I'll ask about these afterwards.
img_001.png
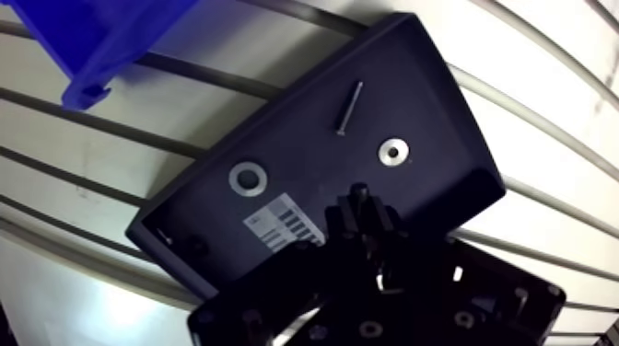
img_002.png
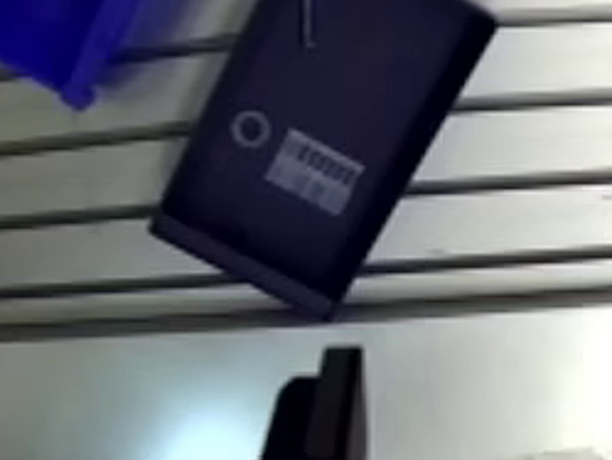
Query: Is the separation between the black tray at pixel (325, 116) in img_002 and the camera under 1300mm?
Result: yes
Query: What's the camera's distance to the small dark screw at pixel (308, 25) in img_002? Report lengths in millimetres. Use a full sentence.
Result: In camera coordinates, the small dark screw at pixel (308, 25) in img_002 has a depth of 541mm.
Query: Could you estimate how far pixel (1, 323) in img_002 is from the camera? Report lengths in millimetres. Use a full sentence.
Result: Relative to the camera, pixel (1, 323) in img_002 sits at a depth of 645mm.
